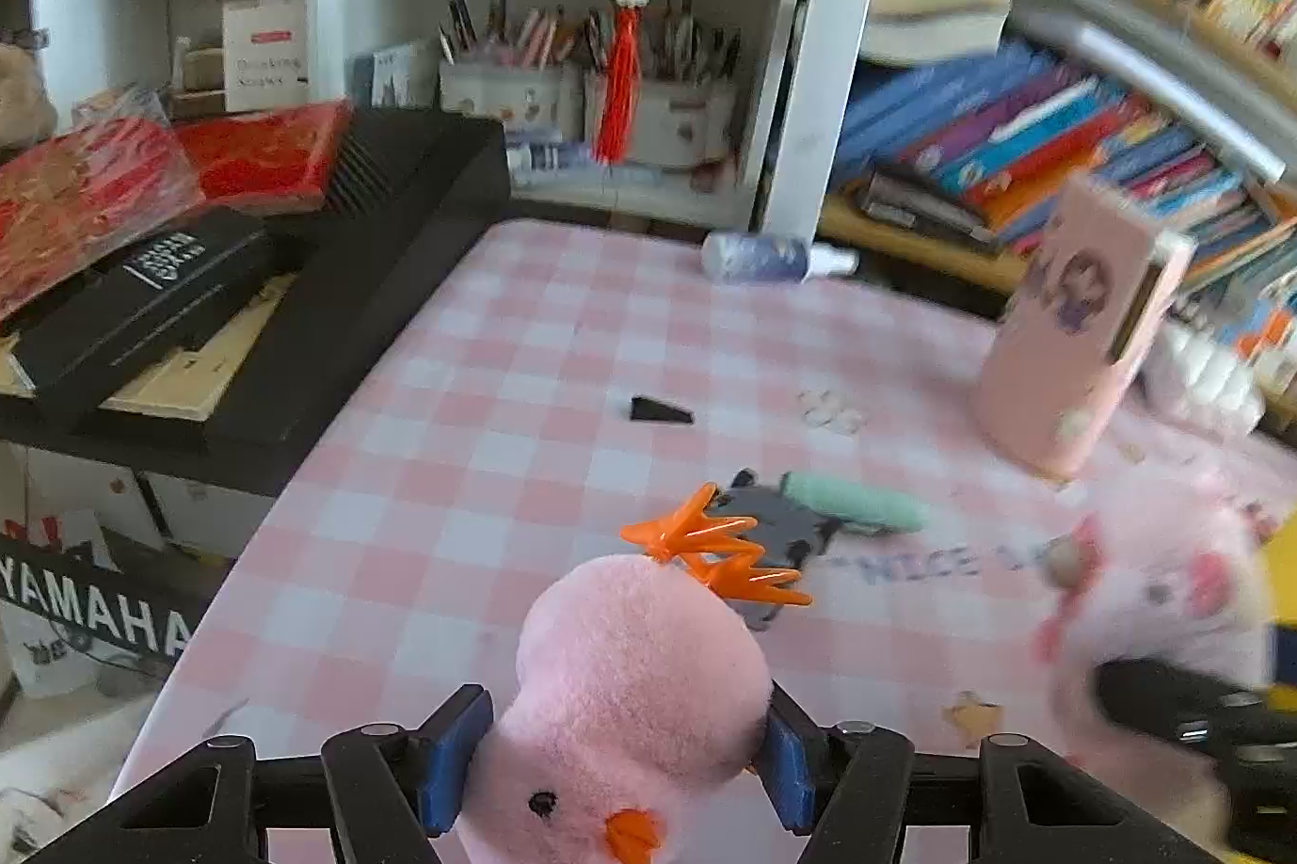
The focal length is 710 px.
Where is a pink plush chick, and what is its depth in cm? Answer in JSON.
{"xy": [638, 708], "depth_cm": 11.7}
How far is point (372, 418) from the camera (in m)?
0.322
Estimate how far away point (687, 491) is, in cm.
31.2
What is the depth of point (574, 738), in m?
0.114
